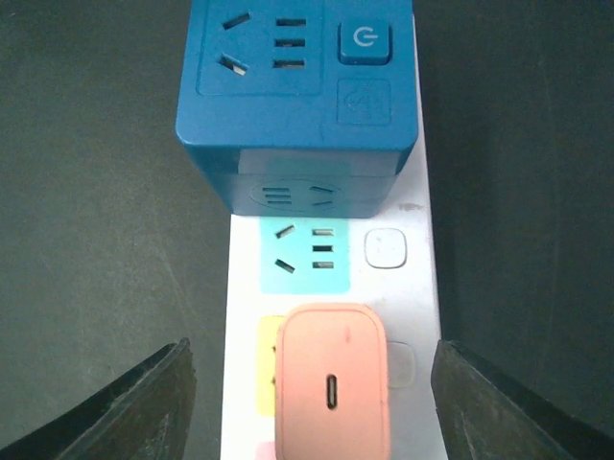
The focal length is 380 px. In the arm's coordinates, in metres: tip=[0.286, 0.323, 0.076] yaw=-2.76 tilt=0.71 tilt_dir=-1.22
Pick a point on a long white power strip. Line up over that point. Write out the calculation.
Long white power strip: at (393, 282)
Spot straight below the gripper: (314, 361)
Offset right in the picture ≈ 0.031 m
Offset up in the picture ≈ 0.025 m
Picture right, in the arm's axes = (cos(yaw), sin(yaw)) = (cos(-2.76), sin(-2.76)) = (-0.928, -0.372)
Picture up, in the arm's axes = (-sin(yaw), cos(yaw)) = (0.372, -0.928)
Move = offset right × picture right + offset up × picture up = 0.031 × (-0.928, -0.372) + 0.025 × (0.372, -0.928) = (-0.019, -0.035) m
Goal = tip + move = (0.286, 0.323) + (-0.019, -0.035) = (0.267, 0.288) m
Distance to move = √((-0.019)² + (-0.035)²) = 0.040 m
Lined up before the move (within 0.02 m)? 0.040 ≥ 0.02, so no
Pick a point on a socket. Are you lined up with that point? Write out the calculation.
Socket: at (303, 251)
Spot straight below the gripper: (314, 361)
Offset right in the picture ≈ -0.003 m
Offset up in the picture ≈ 0.037 m
Picture right, in the arm's axes = (cos(yaw), sin(yaw)) = (cos(-2.76), sin(-2.76)) = (-0.928, -0.372)
Picture up, in the arm's axes = (-sin(yaw), cos(yaw)) = (0.372, -0.928)
Move = offset right × picture right + offset up × picture up = -0.003 × (-0.928, -0.372) + 0.037 × (0.372, -0.928) = (0.017, -0.033) m
Goal = tip + move = (0.286, 0.323) + (0.017, -0.033) = (0.303, 0.290) m
Distance to move = √(0.017² + (-0.033)²) = 0.037 m
Lined up (within 0.02 m)? 0.037 ≥ 0.02, so no
